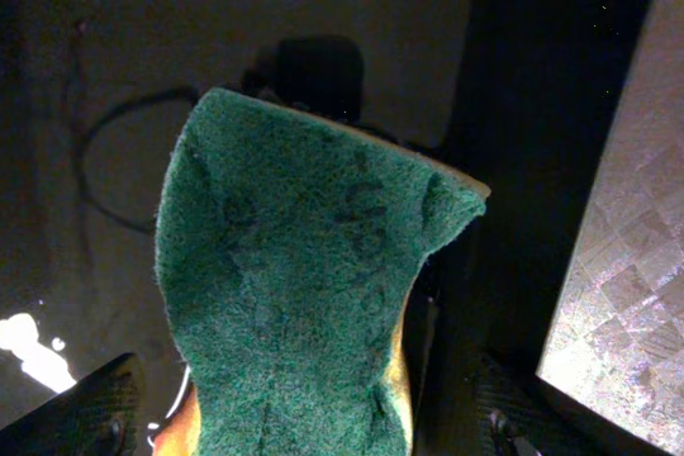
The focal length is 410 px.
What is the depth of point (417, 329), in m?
0.12
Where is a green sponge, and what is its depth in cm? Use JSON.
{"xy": [297, 279], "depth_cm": 9.5}
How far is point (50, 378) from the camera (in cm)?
13.1
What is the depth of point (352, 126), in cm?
10.8
